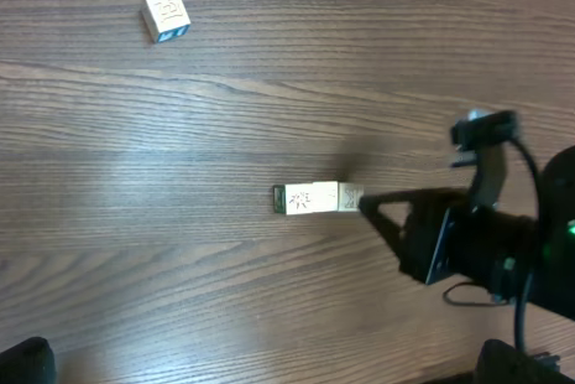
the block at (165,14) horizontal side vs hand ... left
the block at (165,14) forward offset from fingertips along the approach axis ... 31 cm
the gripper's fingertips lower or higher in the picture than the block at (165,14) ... lower
